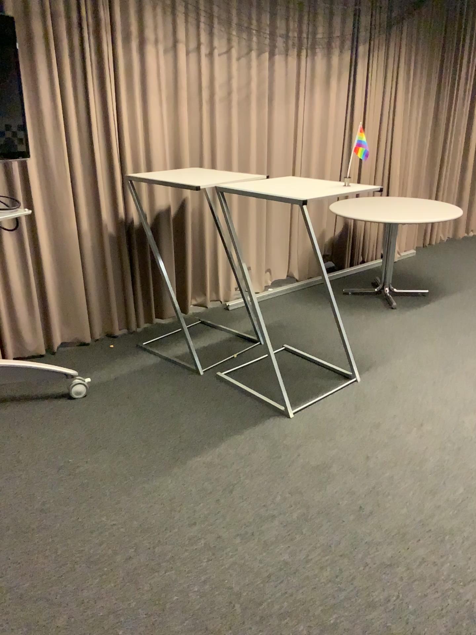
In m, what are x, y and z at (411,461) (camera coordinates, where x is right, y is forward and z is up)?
(0.77, 2.34, -0.67)

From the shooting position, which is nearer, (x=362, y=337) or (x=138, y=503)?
(x=138, y=503)

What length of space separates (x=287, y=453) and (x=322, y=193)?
123 cm

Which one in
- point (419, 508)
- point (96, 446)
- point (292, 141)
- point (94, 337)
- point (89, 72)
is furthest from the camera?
point (292, 141)

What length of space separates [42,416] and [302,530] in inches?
57.2

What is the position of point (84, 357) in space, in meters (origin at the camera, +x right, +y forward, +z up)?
(-0.95, 3.29, -0.29)

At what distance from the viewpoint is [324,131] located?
436cm

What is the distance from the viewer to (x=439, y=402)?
2801 millimetres

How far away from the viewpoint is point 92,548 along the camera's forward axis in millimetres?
1875

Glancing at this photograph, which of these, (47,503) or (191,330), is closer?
(47,503)

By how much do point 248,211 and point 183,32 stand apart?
4.45ft

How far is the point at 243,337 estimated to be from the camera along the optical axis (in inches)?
141

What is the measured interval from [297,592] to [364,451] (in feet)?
2.77

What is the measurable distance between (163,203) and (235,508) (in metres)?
2.22

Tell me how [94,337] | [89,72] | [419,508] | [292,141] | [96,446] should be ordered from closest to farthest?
1. [419,508]
2. [96,446]
3. [89,72]
4. [94,337]
5. [292,141]

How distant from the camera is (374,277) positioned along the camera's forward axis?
4.86 metres

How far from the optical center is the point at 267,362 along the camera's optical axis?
3.18 metres

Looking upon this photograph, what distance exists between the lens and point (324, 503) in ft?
6.87

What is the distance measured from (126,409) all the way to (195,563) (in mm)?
1082

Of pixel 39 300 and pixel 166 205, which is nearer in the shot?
pixel 39 300

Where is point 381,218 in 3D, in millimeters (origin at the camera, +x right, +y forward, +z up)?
(1010, 3678, 643)

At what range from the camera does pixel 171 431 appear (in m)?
2.56

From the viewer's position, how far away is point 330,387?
116 inches
